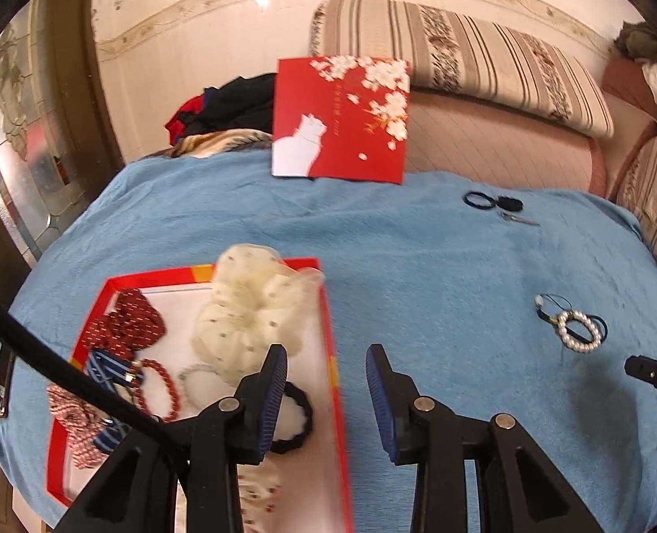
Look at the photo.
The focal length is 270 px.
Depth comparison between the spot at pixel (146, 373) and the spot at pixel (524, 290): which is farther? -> The spot at pixel (524, 290)
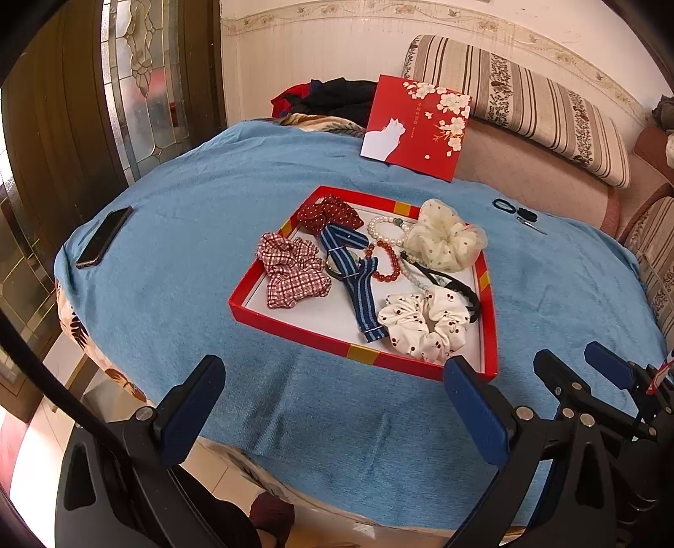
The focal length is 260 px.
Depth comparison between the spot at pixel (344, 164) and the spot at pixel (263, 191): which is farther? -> The spot at pixel (344, 164)
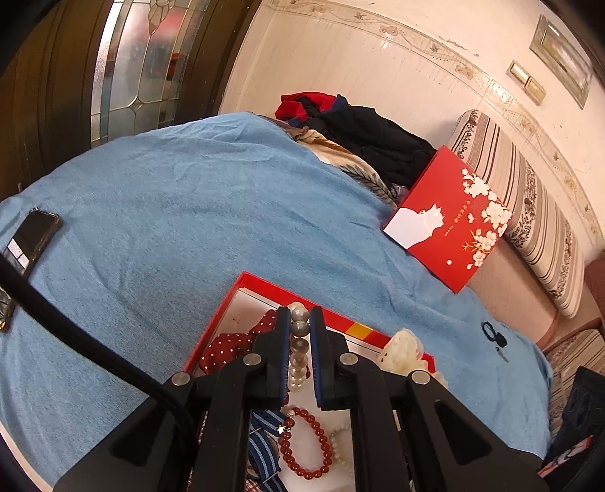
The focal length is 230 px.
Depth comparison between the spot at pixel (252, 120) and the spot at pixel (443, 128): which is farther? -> The spot at pixel (443, 128)
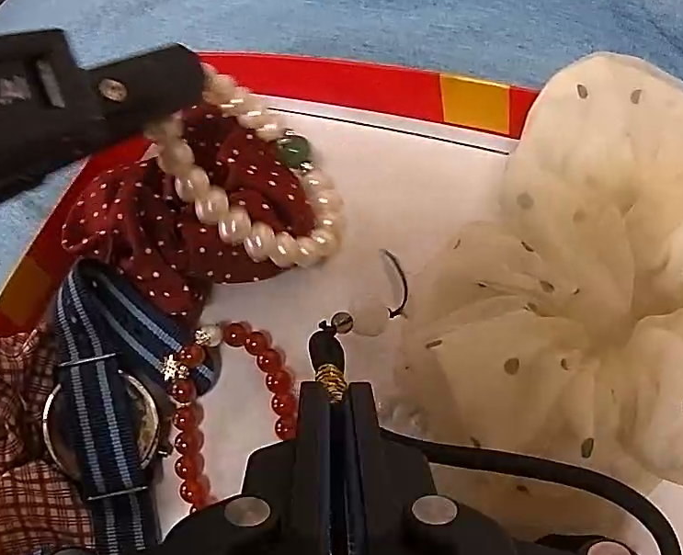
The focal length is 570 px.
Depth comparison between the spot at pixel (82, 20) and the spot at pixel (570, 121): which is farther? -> The spot at pixel (82, 20)
